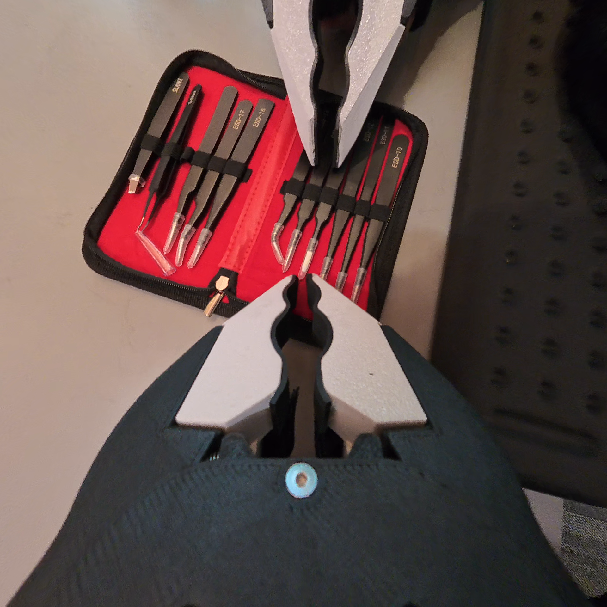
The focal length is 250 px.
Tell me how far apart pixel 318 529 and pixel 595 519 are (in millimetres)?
1107

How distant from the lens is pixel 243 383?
0.073 m

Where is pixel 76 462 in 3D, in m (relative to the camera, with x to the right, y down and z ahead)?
(-0.126, 0.088, 0.141)

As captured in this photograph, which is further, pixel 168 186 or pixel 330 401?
pixel 168 186

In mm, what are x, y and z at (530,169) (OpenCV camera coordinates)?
(135, -79, 151)

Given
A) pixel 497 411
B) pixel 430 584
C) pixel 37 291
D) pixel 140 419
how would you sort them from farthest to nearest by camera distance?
1. pixel 37 291
2. pixel 497 411
3. pixel 140 419
4. pixel 430 584

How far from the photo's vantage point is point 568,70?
0.161 m

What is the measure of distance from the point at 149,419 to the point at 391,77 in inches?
9.96

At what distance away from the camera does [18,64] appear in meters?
0.191

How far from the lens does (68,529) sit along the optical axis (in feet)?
0.151

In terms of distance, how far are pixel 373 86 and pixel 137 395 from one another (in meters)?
0.213

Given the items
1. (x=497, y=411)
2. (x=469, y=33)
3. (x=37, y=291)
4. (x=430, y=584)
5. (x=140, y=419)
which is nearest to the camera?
(x=430, y=584)

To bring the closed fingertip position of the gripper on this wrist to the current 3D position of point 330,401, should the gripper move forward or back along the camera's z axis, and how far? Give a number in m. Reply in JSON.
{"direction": "back", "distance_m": 0.083}

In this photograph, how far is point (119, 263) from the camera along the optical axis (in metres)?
0.151

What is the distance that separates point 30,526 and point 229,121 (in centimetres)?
26.4

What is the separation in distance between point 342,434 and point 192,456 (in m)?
0.039

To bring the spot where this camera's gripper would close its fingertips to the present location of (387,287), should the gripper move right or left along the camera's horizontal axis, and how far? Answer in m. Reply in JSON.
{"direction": "right", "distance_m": 0.050}

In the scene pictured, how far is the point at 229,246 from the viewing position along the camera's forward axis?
6.23 inches

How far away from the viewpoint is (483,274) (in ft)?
0.463

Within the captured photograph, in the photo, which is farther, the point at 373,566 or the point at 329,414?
the point at 329,414

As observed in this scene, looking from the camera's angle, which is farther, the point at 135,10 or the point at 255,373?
the point at 135,10

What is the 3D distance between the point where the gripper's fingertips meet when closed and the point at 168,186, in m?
0.109

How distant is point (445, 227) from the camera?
6.54 inches

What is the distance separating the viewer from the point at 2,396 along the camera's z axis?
0.147 m

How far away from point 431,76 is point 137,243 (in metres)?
0.238

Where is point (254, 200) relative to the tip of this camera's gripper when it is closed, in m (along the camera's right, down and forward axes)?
(-0.032, -0.051, 0.012)

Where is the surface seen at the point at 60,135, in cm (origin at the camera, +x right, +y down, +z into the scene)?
(-17.1, -11.8, 18.0)
